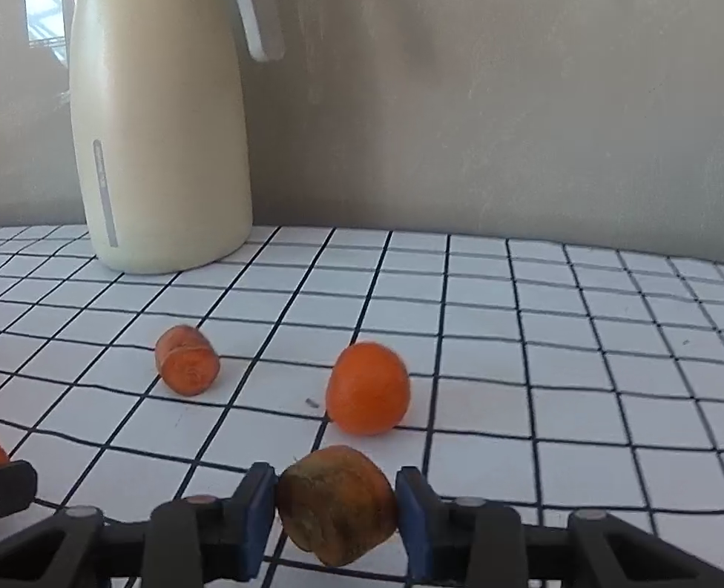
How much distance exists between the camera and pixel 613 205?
449mm

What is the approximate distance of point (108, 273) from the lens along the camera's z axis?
402mm

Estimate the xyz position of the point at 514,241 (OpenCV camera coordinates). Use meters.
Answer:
(0.125, -0.045, 0.443)

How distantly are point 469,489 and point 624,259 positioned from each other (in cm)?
29.2

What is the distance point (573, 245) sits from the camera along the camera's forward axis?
1.549ft

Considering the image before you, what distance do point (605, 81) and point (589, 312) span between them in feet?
0.686

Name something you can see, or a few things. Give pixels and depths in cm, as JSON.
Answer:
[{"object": "browner chunk", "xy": [335, 514], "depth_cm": 12.0}, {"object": "loose tangerine", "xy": [367, 385], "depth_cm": 22.5}, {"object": "jug", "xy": [159, 87], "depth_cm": 33.9}]

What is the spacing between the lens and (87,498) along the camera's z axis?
0.652 feet

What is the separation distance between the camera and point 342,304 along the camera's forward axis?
349mm

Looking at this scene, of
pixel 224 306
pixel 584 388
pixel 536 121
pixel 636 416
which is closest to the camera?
pixel 636 416

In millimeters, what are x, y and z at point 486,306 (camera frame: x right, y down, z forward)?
(79, 7, 346)

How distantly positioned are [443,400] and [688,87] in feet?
1.175

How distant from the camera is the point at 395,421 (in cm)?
23.2

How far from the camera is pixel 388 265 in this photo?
0.401 meters

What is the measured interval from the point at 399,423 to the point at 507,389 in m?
0.067

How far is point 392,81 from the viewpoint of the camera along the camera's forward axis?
0.442 metres

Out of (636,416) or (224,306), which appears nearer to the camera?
(636,416)

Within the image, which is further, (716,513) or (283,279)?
(283,279)
